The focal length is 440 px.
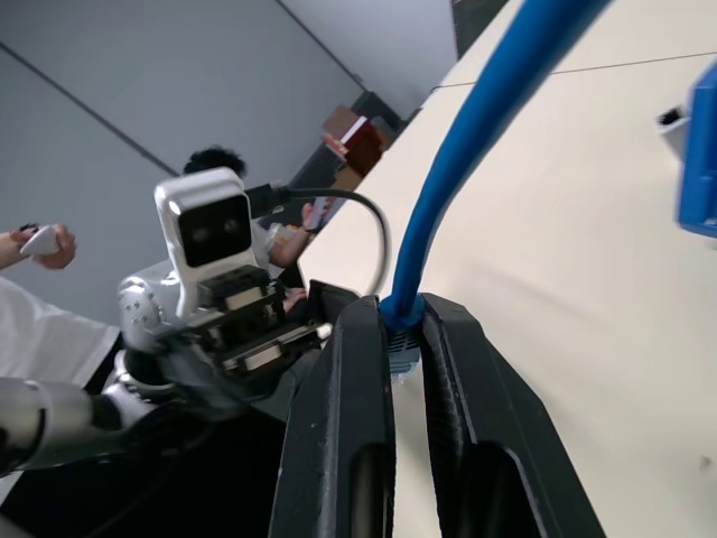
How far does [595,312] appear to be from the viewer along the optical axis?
0.819ft

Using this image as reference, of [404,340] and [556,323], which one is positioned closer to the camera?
[404,340]

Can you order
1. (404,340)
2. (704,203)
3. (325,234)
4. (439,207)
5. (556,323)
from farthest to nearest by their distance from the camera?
(325,234), (556,323), (704,203), (404,340), (439,207)

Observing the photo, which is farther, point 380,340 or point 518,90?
point 380,340

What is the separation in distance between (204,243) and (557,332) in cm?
20.7

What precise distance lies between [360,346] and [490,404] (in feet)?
0.071

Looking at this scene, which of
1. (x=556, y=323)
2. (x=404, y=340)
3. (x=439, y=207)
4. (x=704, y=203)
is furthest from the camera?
(x=556, y=323)

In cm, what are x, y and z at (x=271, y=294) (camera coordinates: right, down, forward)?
(-4.2, 1.3, 23.2)

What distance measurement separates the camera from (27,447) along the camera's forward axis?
0.912 feet

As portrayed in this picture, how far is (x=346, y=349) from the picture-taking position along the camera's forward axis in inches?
2.82

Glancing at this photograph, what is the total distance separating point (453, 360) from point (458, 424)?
1.1cm

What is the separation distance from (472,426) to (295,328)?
7.16 inches

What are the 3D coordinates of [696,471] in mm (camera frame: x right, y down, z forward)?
(136, 80, 173)

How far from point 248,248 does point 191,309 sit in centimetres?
4.5

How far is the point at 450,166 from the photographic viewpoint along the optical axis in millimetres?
63

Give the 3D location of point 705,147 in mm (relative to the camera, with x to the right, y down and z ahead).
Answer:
(159, -55, 196)

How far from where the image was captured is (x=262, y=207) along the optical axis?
0.252 m

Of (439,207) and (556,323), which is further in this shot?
(556,323)

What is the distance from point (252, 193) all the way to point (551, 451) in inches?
8.57

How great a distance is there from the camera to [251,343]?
0.225 meters

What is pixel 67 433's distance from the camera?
29.9 cm

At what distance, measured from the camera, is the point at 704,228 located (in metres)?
0.198

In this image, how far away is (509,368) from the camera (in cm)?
7.0
